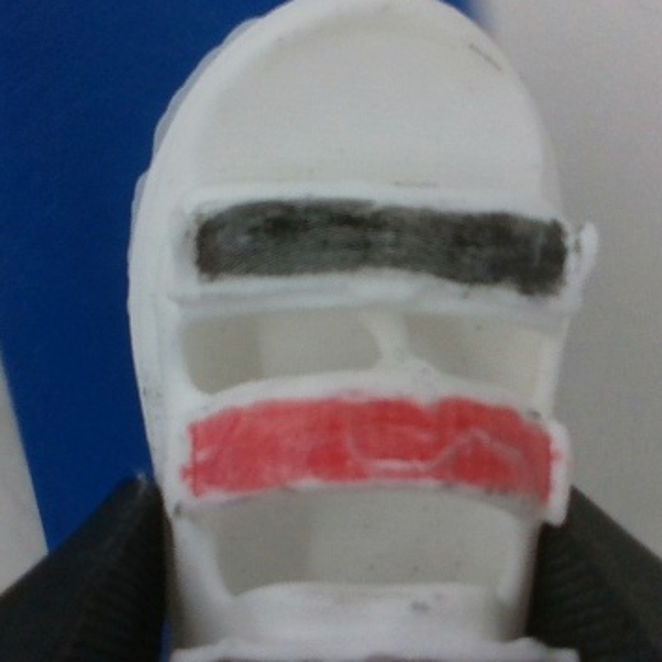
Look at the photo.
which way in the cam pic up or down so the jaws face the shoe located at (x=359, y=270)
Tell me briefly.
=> Shift up.
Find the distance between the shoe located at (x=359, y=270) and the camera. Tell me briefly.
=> 3.5 inches or so.
